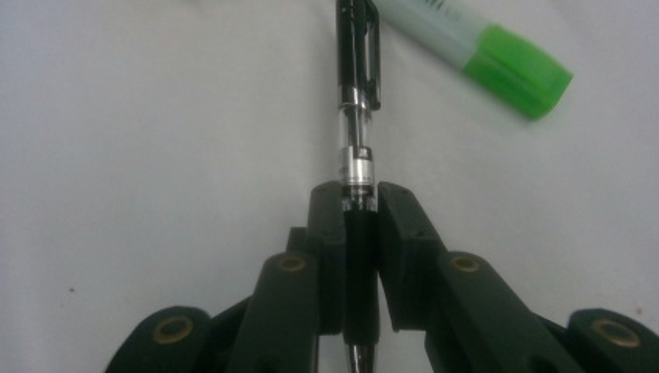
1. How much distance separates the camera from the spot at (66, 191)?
~12.9 cm.
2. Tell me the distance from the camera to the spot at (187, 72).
~14.5 cm.
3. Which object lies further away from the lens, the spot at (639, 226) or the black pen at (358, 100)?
The spot at (639, 226).
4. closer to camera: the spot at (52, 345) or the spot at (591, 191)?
The spot at (52, 345).
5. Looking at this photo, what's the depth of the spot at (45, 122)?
~13.5 cm.
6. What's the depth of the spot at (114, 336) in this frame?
~11.7 cm.
